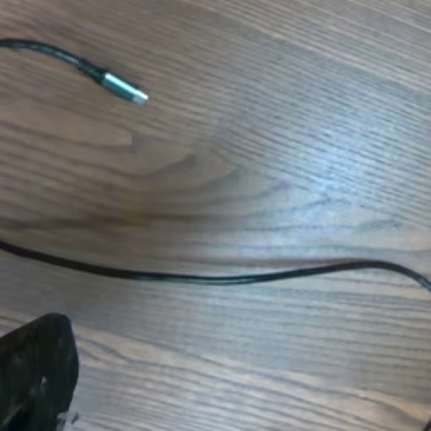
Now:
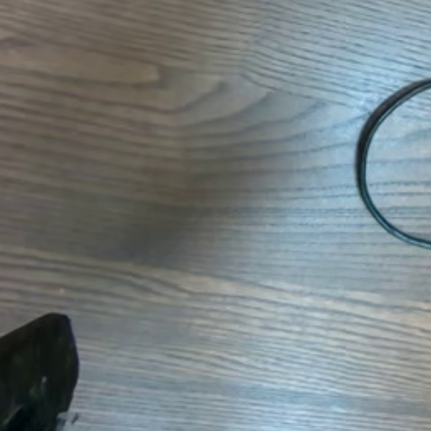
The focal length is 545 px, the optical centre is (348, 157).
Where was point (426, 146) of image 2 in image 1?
[379, 236]
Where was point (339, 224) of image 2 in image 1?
[287, 304]
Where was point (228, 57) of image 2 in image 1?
[200, 132]
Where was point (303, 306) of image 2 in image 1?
[241, 383]
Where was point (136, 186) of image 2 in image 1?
[90, 246]
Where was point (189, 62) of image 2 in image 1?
[162, 132]
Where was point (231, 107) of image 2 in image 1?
[197, 180]
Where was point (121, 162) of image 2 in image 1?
[79, 221]
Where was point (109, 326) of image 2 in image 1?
hidden
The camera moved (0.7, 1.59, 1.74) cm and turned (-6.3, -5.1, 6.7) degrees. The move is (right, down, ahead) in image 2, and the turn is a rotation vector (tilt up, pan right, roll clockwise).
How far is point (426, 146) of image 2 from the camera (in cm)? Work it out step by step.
Same point in image 1: (379, 236)
Lens distortion: small
With the camera's turn undone = (379, 236) rotated by (6.3, 5.1, -6.7) degrees = (433, 169)
Disparity in y = 169 - 146 = 23 px
Pixels from centre = 169 - 157 = 12 px
Depth = (focal length * move down - pixels from centre * move ahead) / disparity = (545 * 1.59 - 12 * 1.74) / 23 = (866.55 - 20.88) / 23 = 845.67 / 23 = 36.8 cm
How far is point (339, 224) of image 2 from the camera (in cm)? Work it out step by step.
Same point in image 1: (287, 304)
Lens distortion: small
With the camera's turn undone = (287, 304) rotated by (6.3, 5.1, -6.7) degrees = (350, 244)
Disparity in y = 244 - 224 = 20 px
Pixels from centre = 244 - 157 = 87 px
Depth = (focal length * move down - pixels from centre * move ahead) / disparity = (545 * 1.59 - 87 * 1.74) / 20 = (866.55 - 151.38) / 20 = 715.17 / 20 = 35.8 cm
